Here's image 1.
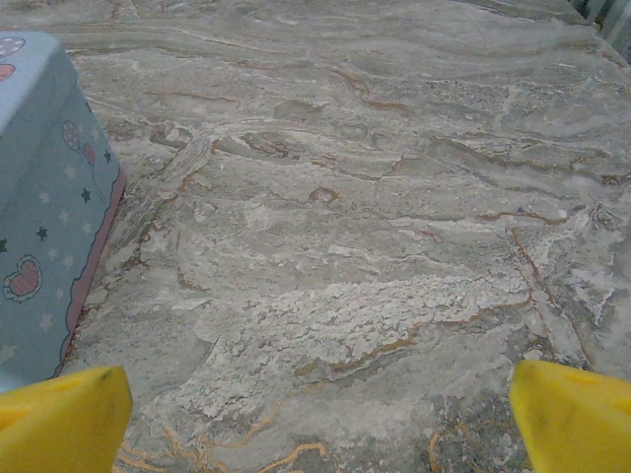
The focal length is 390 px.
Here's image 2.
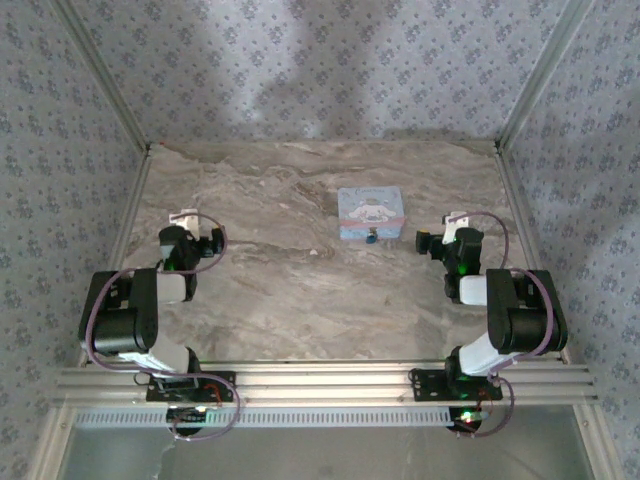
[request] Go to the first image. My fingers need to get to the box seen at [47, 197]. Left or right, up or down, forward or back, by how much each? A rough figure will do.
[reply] 0.10 m left, 0.02 m up and 0.07 m forward
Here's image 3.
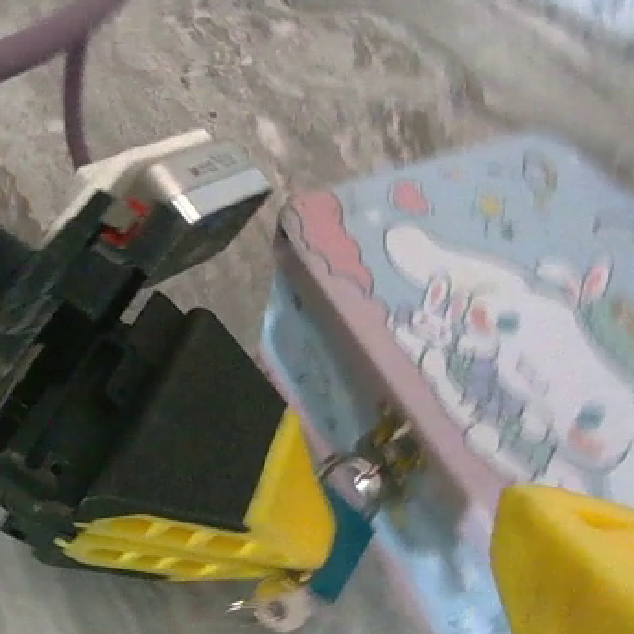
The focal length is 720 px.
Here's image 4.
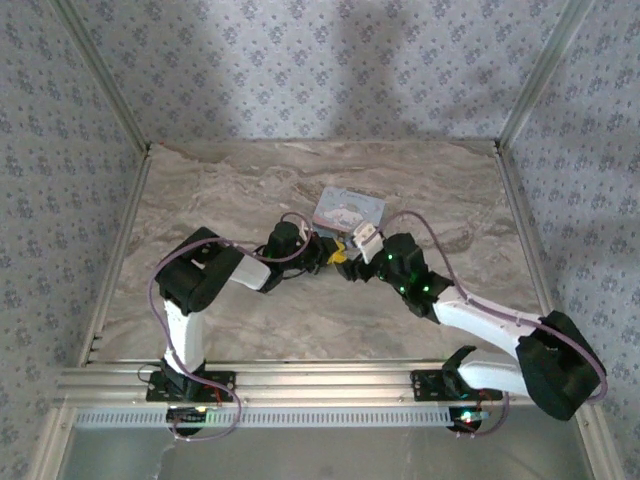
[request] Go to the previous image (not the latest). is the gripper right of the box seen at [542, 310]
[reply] No
